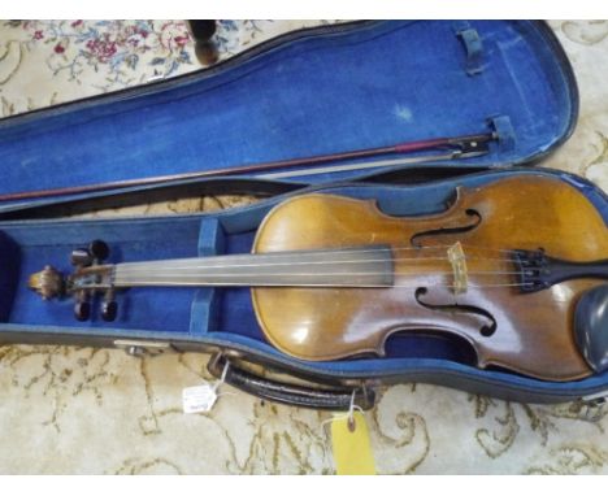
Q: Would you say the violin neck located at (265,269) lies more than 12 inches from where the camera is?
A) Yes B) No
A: A) Yes
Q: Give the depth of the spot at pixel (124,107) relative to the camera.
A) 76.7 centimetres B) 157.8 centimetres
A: A) 76.7 centimetres
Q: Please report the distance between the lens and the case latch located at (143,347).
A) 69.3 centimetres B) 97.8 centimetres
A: A) 69.3 centimetres
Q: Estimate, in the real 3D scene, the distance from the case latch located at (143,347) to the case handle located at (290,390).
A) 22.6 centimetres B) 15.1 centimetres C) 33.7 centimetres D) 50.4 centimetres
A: B) 15.1 centimetres
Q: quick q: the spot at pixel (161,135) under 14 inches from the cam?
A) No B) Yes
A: A) No
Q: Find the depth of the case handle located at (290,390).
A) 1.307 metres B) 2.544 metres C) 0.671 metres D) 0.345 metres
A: C) 0.671 metres
